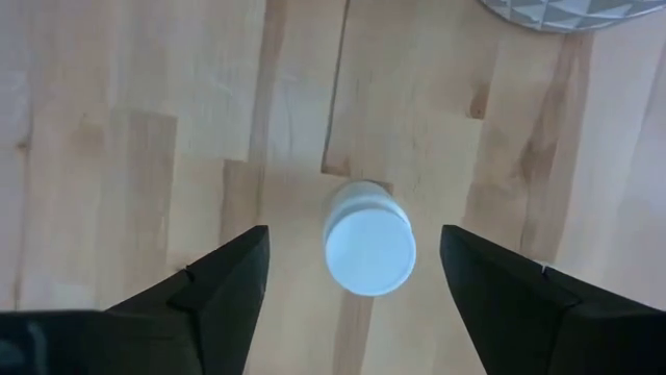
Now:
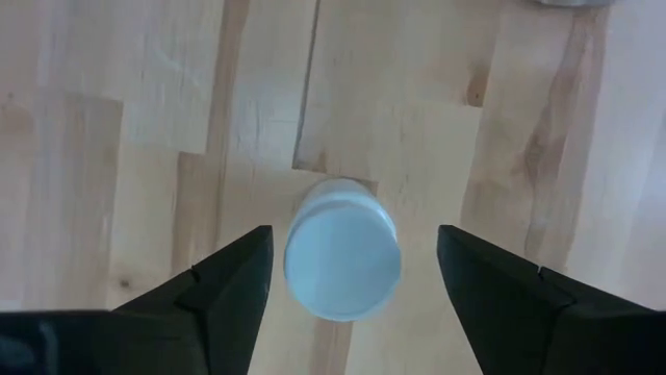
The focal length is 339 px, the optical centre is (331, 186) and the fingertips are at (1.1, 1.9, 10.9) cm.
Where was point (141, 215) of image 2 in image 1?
[193, 213]
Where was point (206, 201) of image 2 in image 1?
[248, 202]
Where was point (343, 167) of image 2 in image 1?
[365, 171]
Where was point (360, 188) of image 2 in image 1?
[379, 189]
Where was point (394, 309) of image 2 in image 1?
[410, 292]
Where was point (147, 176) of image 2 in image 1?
[198, 181]
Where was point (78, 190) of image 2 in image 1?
[140, 193]
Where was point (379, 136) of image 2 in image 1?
[394, 145]
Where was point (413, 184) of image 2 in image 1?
[424, 186]
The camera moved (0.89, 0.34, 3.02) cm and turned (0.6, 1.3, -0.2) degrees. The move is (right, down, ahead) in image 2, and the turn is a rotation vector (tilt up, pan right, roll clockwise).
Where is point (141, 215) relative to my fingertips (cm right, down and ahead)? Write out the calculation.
Same point in image 1: (193, 213)
Lens distortion: small
Corrected for the turn = (193, 213) rotated by (-0.6, -1.3, 0.2) degrees = (184, 216)
Disparity in x = 184 - 141 = 43 px
Pixels from centre = 184 - 331 = -147 px
Depth = (focal length * move right - pixels from centre * move ahead) / disparity = (339 * 0.89 - (-147) * 3.02) / 43 = (301.71 - (-443.94)) / 43 = 745.65 / 43 = 17.3 cm
Right of the camera = (x - centre x) * depth / focal length = (141 - 331) * 17.3 / 339 = -9.7 cm
Down from the camera = (y - centre y) * depth / focal length = (215 - 186) * 17.3 / 339 = 1.5 cm
Offset = (right, down, depth) - fingertips = (-9.7, 1.5, 17.3) - (1.1, 1.9, 10.9) = (-10.8, -0.4, 6.4) cm
Would closing now pinch that exact spot? no
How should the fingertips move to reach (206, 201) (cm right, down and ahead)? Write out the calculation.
Same point in image 1: (248, 202)
Lens distortion: small
Corrected for the turn = (248, 202) rotated by (-0.6, -1.3, 0.2) degrees = (240, 205)
Disparity in x = 240 - 206 = 34 px
Pixels from centre = 240 - 331 = -91 px
Depth = (focal length * move right - pixels from centre * move ahead) / disparity = (339 * 0.89 - (-91) * 3.02) / 34 = (301.71 - (-274.82)) / 34 = 576.53 / 34 = 17.0 cm
Right of the camera = (x - centre x) * depth / focal length = (206 - 331) * 17.0 / 339 = -6.3 cm
Down from the camera = (y - centre y) * depth / focal length = (201 - 186) * 17.0 / 339 = 0.8 cm
Offset = (right, down, depth) - fingertips = (-6.3, 0.8, 17.0) - (1.1, 1.9, 10.9) = (-7.4, -1.1, 6.1) cm
Would closing now pinch that exact spot? no
